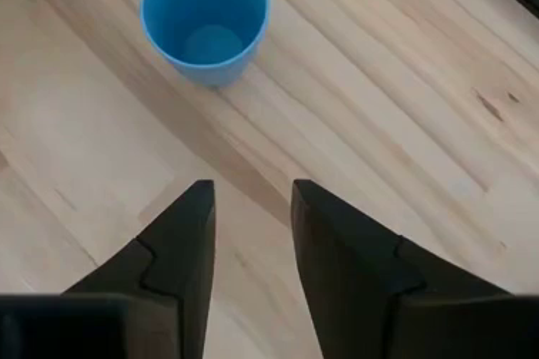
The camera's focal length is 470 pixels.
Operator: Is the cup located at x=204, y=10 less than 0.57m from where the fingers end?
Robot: yes
